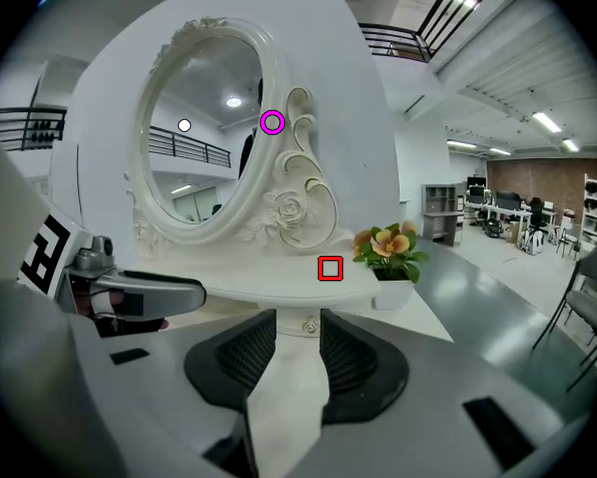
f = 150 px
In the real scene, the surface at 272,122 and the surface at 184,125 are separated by 175.0 inches, point to point.
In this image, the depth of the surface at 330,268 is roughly 9.4 inches.
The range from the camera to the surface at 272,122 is 8.9 inches.
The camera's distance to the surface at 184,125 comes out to 103.5 inches.
